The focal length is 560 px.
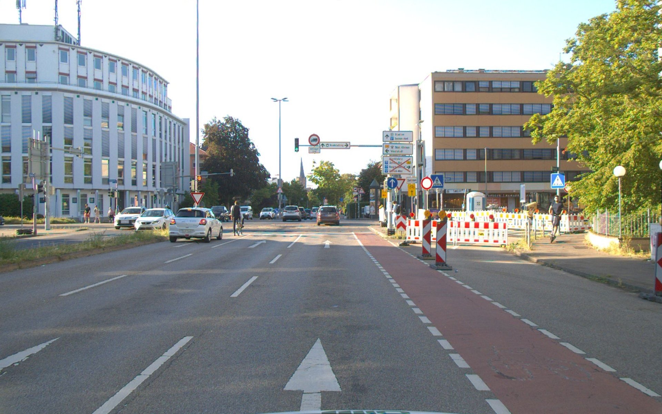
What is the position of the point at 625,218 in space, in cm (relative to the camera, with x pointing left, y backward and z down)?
(-1046, -2013, 50)

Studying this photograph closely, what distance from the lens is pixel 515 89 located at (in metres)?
73.6

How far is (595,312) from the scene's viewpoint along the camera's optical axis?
342 inches

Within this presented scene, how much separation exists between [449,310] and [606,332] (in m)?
2.22

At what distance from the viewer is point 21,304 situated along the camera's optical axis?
8.93 meters

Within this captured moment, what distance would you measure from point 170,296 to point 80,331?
8.86 feet

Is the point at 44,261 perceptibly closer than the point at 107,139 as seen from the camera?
Yes

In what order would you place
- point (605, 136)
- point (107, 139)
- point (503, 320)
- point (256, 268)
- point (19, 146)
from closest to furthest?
point (503, 320) → point (256, 268) → point (605, 136) → point (19, 146) → point (107, 139)

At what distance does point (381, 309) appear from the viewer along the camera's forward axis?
28.1 feet

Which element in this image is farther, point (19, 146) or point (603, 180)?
point (19, 146)

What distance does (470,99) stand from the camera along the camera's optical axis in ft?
239

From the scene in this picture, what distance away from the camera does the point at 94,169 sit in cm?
7278

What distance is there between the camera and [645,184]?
62.2 ft

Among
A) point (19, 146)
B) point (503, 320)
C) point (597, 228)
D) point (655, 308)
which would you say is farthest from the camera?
point (19, 146)

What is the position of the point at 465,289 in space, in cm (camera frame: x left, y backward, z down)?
(-256, -1103, 162)

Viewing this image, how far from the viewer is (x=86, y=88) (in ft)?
242

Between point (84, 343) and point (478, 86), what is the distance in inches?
2832

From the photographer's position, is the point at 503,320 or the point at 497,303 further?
the point at 497,303

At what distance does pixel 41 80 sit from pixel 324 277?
2781 inches

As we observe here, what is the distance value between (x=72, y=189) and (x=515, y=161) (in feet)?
188

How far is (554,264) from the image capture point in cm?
1592

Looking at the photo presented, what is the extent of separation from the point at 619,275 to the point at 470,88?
6525cm

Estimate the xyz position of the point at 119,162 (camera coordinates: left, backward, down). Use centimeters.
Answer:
(2976, -7643, -538)
